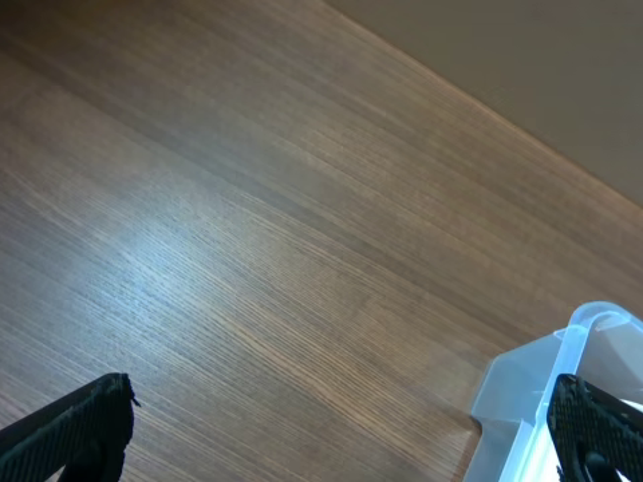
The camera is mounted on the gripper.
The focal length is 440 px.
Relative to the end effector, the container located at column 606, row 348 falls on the right.
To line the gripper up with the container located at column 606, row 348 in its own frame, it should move 19 centimetres to the right and 13 centimetres down.
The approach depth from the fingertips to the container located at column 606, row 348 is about 17 centimetres.
